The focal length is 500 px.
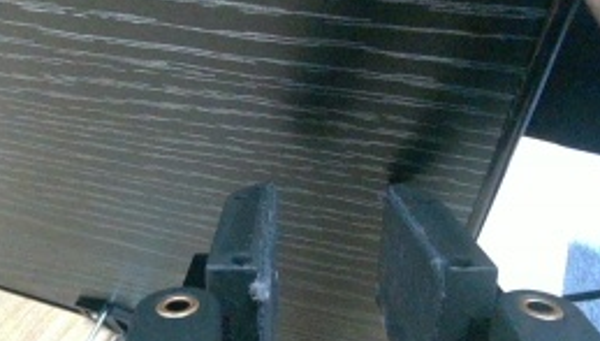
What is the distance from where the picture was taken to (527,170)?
1.330 ft

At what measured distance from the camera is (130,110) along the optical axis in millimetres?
131

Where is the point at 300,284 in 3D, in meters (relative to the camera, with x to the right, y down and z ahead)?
(0.000, 0.042, 0.182)

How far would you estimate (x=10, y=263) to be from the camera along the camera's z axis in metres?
0.25

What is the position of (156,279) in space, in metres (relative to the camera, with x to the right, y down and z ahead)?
(-0.063, 0.047, 0.214)

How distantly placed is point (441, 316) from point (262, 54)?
0.187 feet

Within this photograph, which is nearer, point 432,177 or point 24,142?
point 432,177

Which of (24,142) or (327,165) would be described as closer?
(327,165)

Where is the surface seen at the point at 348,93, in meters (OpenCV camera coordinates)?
(0.009, -0.014, 0.098)

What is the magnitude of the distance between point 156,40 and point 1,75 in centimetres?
6.4

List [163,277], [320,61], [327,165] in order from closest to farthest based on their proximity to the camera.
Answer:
[320,61] → [327,165] → [163,277]

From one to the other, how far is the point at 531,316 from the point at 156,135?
105 mm

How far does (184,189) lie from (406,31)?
97mm

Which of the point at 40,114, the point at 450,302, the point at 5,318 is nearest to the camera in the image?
the point at 450,302

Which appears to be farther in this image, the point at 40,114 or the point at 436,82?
the point at 40,114

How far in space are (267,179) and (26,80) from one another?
7.1 cm

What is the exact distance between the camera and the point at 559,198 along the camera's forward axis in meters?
0.38

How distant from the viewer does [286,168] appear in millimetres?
128

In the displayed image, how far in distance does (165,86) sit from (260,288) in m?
0.06

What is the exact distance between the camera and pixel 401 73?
0.301ft

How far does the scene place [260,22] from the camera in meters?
0.09

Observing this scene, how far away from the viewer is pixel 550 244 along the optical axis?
336 millimetres

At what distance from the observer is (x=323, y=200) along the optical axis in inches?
5.36
